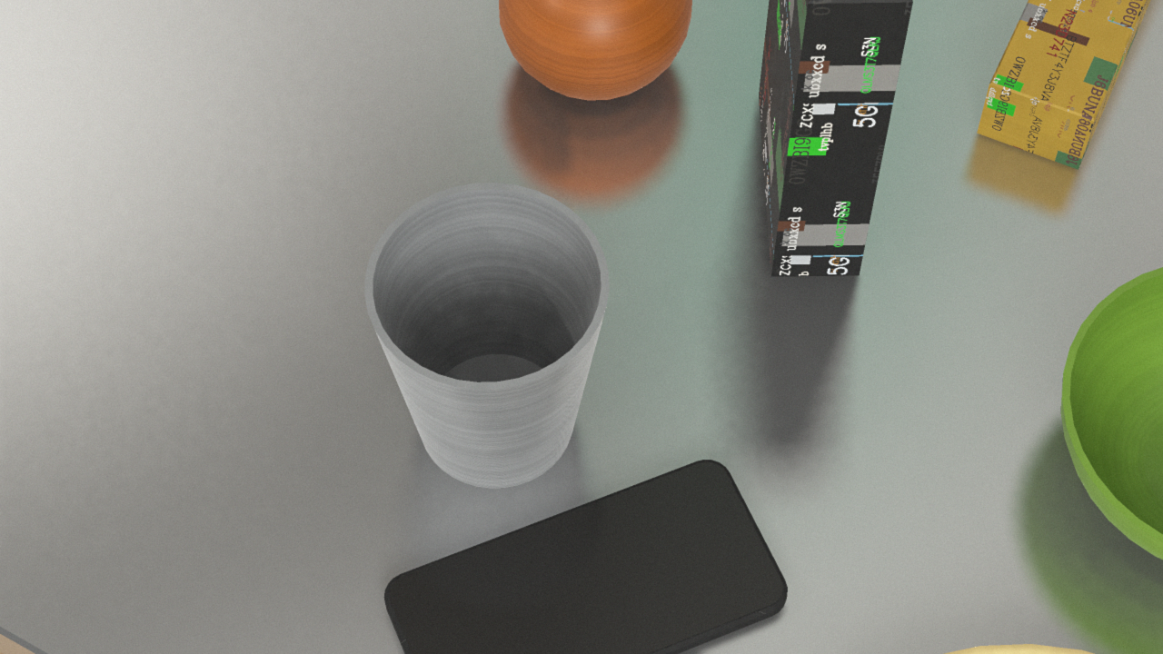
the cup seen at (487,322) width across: 84 mm
